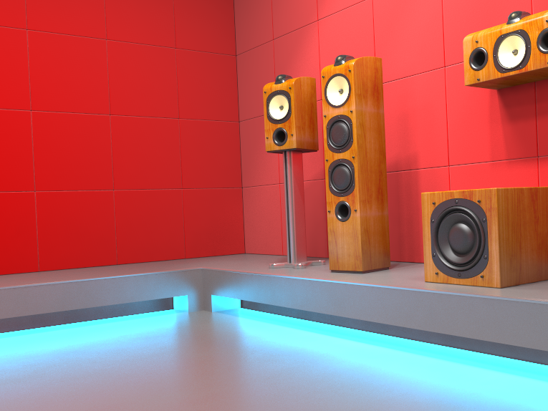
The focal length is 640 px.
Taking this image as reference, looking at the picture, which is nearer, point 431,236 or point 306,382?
point 306,382

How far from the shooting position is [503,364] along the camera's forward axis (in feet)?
7.06

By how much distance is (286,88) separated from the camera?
135 inches

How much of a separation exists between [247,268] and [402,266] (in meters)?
0.88

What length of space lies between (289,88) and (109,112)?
147 centimetres

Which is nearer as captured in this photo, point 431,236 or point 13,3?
point 431,236

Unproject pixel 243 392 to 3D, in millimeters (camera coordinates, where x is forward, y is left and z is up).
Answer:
(1974, 96, -585)

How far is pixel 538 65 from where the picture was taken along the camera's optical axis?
2507 millimetres

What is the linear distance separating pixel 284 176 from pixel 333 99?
0.59 m

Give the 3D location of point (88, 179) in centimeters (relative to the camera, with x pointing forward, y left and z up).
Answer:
(418, 121, 17)

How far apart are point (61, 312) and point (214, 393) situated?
1767mm

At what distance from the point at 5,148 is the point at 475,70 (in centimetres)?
276

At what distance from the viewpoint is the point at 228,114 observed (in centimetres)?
479

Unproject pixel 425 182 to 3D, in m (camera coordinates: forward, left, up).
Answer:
(3.32, -0.79, 0.12)

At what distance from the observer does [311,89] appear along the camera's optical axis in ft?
11.6

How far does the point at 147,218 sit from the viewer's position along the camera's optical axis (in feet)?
14.4

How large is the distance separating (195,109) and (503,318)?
311 centimetres

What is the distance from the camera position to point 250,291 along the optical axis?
130 inches

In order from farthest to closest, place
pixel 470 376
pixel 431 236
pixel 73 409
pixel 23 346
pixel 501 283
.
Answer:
pixel 23 346
pixel 431 236
pixel 501 283
pixel 470 376
pixel 73 409

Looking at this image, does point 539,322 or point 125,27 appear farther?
point 125,27

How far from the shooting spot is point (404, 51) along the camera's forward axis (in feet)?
11.2

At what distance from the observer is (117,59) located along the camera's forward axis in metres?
4.32

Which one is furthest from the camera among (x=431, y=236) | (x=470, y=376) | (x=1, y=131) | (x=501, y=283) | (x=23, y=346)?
(x=1, y=131)
